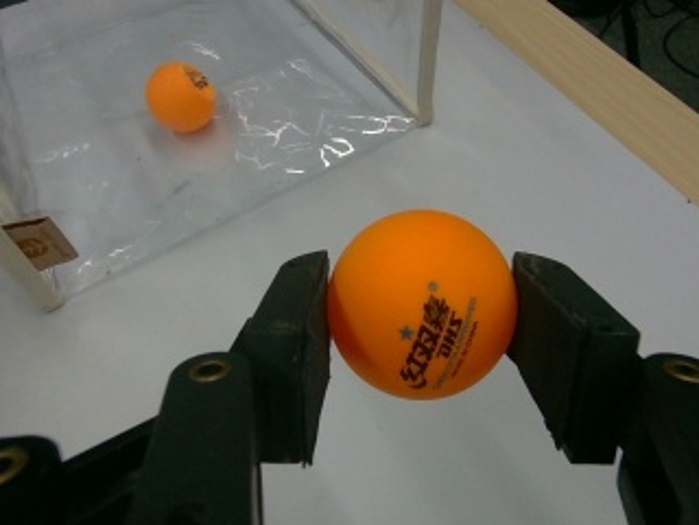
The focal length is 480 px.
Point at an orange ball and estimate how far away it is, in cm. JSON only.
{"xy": [422, 294], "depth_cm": 7.2}
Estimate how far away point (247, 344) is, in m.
0.067
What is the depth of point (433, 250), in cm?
7.6
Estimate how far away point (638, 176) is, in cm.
30.0
